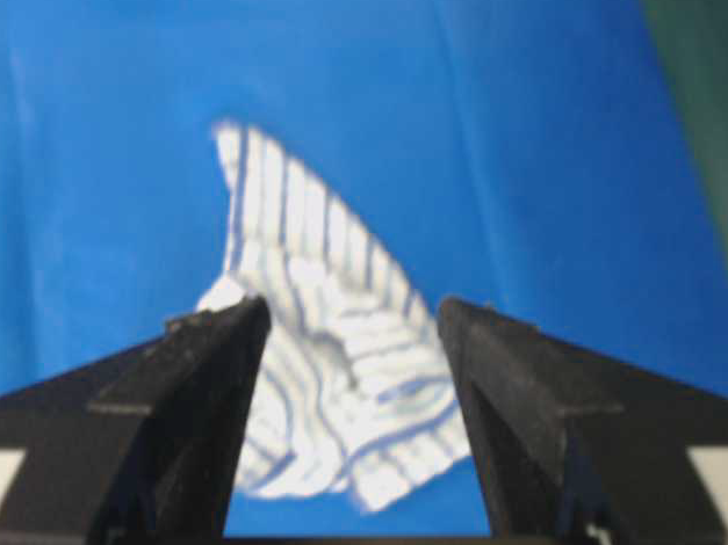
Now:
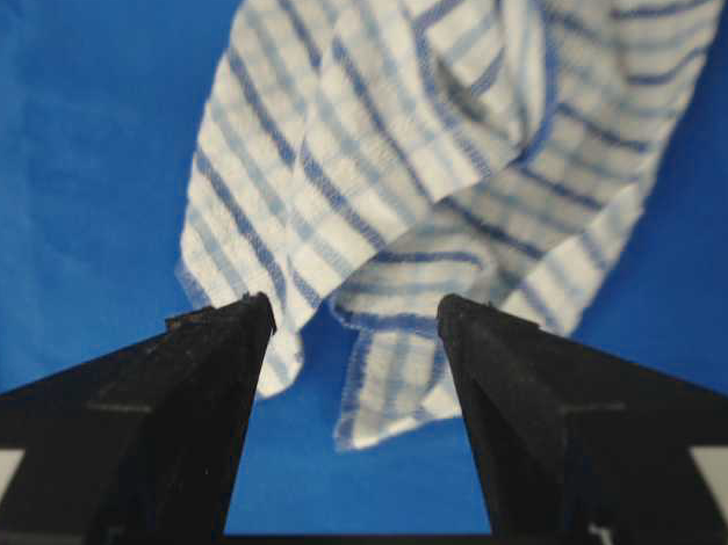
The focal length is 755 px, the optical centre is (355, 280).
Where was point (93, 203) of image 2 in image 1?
[110, 302]
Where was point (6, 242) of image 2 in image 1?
[51, 326]
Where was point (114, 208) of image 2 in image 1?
[124, 305]
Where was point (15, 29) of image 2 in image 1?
[66, 191]
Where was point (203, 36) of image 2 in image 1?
[188, 199]
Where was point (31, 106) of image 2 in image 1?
[74, 239]
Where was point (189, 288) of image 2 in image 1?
hidden
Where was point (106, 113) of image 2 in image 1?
[122, 244]
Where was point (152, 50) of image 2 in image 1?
[155, 207]
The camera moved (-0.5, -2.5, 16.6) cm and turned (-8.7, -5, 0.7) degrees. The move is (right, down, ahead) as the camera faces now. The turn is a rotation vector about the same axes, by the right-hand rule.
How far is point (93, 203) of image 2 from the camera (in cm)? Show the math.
Match in image 1: (110, 302)
Lens distortion: small
Without the rotation = (110, 302) rotated by (8.7, 5, -0.7) degrees = (179, 190)
Shift in x = 179 - 93 = 86 px
Pixels from centre = 179 - 355 = -176 px
Depth = (focal length · move right - pixels from centre · move ahead) / shift = (755 · (-0.5) - (-176) · 16.6) / 86 = (-377.5 - (-2921.6)) / 86 = 2544.1 / 86 = 29.6 cm
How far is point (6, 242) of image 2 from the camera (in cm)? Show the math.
Match in image 1: (51, 326)
Lens distortion: small
Without the rotation = (51, 326) rotated by (8.7, 5, -0.7) degrees = (125, 215)
Shift in x = 125 - 6 = 119 px
Pixels from centre = 125 - 355 = -230 px
Depth = (focal length · move right - pixels from centre · move ahead) / shift = (755 · (-0.5) - (-230) · 16.6) / 119 = (-377.5 - (-3818)) / 119 = 3440.5 / 119 = 28.9 cm
